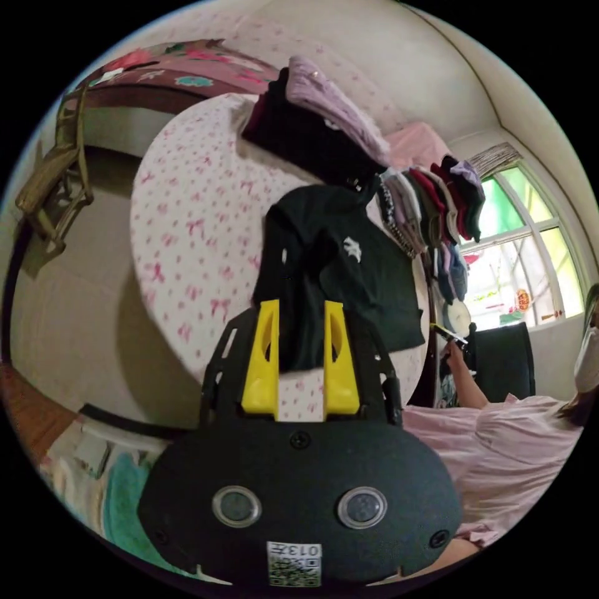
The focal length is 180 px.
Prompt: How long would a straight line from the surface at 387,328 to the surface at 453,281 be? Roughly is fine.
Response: roughly 862 mm

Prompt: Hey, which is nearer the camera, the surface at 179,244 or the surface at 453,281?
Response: the surface at 179,244

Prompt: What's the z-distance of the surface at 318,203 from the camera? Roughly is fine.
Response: roughly 344 mm

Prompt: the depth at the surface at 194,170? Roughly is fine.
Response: roughly 209 mm

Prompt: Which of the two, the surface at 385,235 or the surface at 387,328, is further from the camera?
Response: the surface at 385,235

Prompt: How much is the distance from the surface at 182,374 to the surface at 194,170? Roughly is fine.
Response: roughly 311 mm

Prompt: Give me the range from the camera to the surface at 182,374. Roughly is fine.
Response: roughly 170 mm

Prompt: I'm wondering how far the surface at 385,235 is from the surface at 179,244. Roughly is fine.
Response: roughly 683 mm

